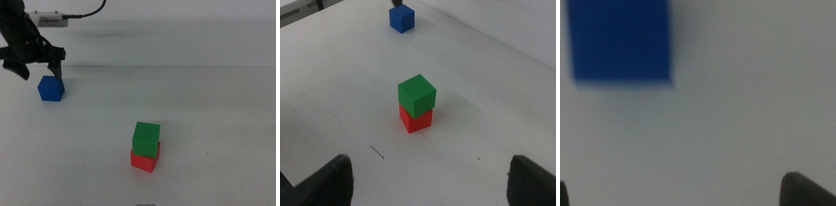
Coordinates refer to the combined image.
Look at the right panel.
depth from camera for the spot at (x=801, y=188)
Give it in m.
0.106m
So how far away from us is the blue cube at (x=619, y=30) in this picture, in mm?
166mm
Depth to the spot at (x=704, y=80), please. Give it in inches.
8.6in
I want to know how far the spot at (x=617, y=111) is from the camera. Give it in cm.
21.5cm
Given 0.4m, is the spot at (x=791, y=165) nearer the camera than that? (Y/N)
Y
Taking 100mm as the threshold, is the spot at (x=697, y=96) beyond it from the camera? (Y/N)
Y
